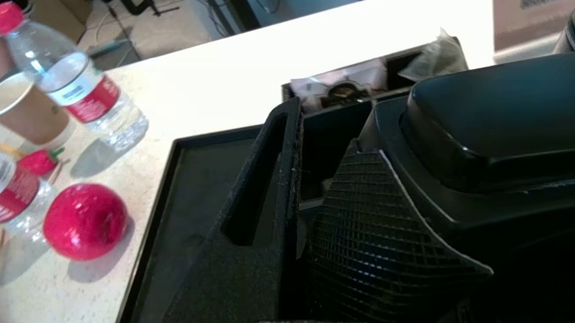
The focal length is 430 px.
If you cropped rows off the top of the photo one at a time, which of the apple or the paper cup would disappear first?
=> the paper cup
Which way should the camera pan to bring the paper cup to the middle of the frame: left or right?
=> left
If this photo were turned upside down, which would then appear lower in it: the apple or the paper cup?
=> the paper cup
